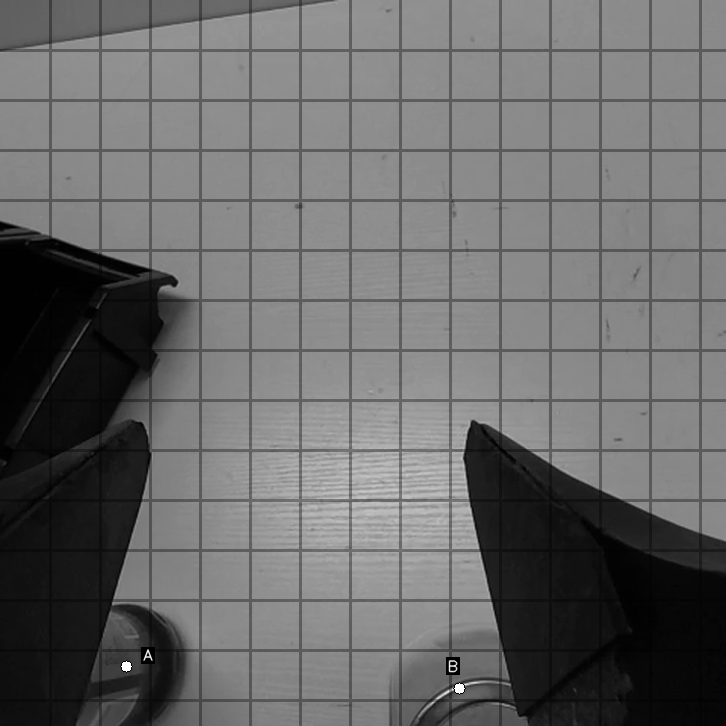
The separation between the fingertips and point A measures 19.8 centimetres.
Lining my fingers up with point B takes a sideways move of 5.3 centimetres right.
